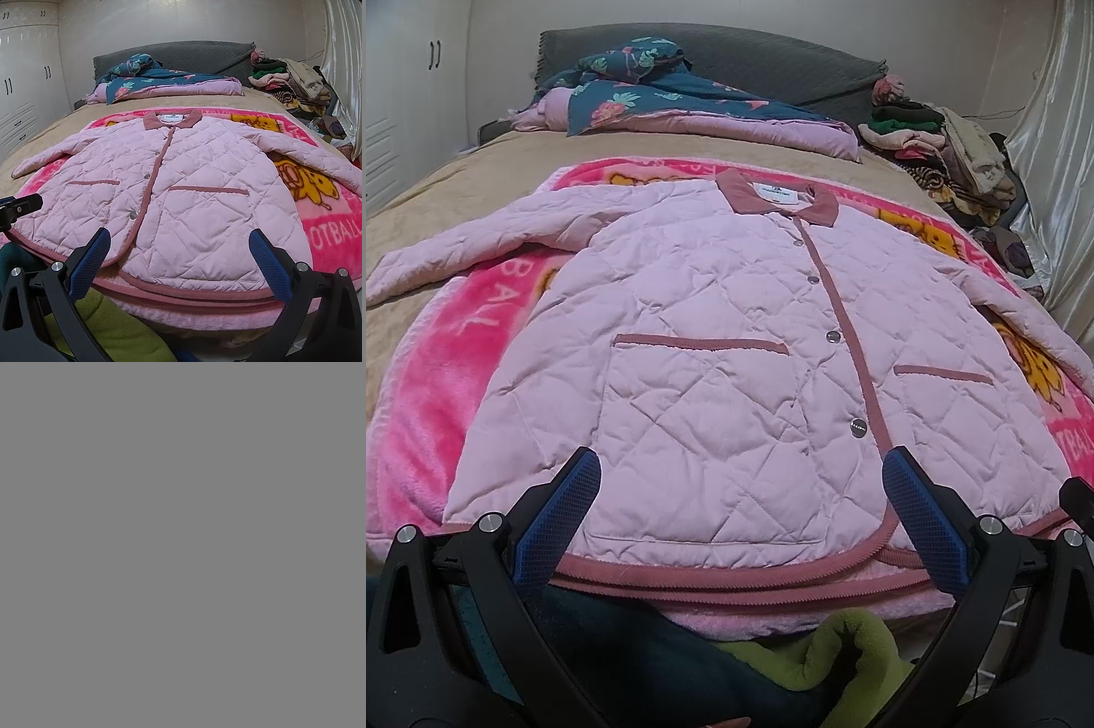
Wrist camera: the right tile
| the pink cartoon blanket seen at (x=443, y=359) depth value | 24.9 centimetres. |
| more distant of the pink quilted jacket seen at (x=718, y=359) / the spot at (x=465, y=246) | The spot at (x=465, y=246). |
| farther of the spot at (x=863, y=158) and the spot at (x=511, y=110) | The spot at (x=511, y=110). |
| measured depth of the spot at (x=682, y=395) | 24.6 centimetres. |
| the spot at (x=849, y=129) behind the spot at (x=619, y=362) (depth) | 97.9 centimetres. |
